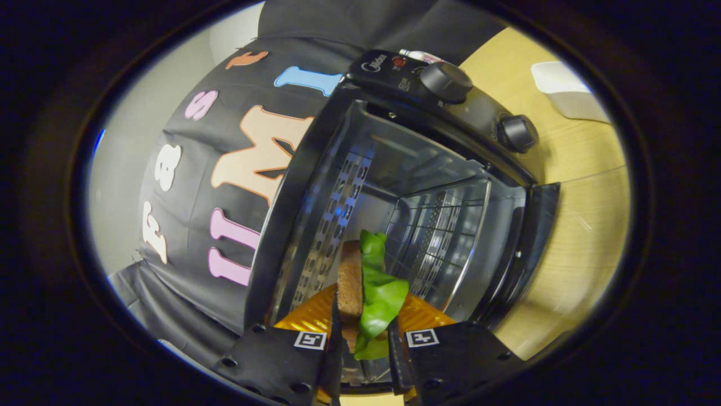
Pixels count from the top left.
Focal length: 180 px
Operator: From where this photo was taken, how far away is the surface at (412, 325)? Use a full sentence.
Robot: Relative to the camera, the surface at (412, 325) sits at a depth of 0.073 m.
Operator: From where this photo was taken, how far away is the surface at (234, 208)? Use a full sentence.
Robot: Relative to the camera, the surface at (234, 208) sits at a depth of 0.414 m.
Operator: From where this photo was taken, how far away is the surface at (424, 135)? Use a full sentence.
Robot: Relative to the camera, the surface at (424, 135) sits at a depth of 0.117 m.
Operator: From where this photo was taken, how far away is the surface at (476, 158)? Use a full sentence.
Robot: Relative to the camera, the surface at (476, 158) sits at a depth of 0.114 m.
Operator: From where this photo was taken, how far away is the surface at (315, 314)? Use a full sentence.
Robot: Relative to the camera, the surface at (315, 314) sits at a depth of 0.084 m.
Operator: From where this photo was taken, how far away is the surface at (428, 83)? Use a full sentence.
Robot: Relative to the camera, the surface at (428, 83) sits at a depth of 0.088 m.
